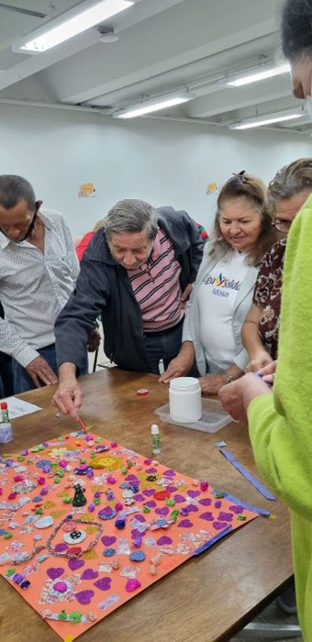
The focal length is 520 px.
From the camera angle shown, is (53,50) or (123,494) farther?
(53,50)

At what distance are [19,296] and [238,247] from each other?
101cm

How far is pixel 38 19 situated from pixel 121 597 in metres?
4.97

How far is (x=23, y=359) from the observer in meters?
2.12

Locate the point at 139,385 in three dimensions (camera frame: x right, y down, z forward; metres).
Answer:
(-0.06, 0.23, 1.85)

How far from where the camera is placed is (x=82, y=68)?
609 cm

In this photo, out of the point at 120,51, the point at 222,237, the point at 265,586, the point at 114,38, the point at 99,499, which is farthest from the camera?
the point at 120,51

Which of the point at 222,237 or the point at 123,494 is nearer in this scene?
the point at 123,494

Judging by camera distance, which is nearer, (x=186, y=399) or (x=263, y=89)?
(x=186, y=399)

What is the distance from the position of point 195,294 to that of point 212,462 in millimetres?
878

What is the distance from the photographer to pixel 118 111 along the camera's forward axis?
7.02 metres

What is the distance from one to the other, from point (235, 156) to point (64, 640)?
9.57 meters

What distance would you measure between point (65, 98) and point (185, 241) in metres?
5.18

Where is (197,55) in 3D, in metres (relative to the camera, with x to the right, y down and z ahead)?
(0.41, -2.62, 5.11)

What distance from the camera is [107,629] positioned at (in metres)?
0.77

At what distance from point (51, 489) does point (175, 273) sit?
3.74 feet

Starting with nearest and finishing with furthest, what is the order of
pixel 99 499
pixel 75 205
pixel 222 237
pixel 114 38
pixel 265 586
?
pixel 265 586 → pixel 99 499 → pixel 222 237 → pixel 114 38 → pixel 75 205

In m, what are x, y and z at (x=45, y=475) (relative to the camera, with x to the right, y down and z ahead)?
(-0.26, 0.37, 1.23)

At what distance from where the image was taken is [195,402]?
1.48 meters

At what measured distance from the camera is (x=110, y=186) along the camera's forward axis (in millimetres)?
7398

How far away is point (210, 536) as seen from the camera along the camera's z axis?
96 cm

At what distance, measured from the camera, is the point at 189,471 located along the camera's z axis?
1.21m

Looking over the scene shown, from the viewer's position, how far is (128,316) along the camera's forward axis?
193 centimetres
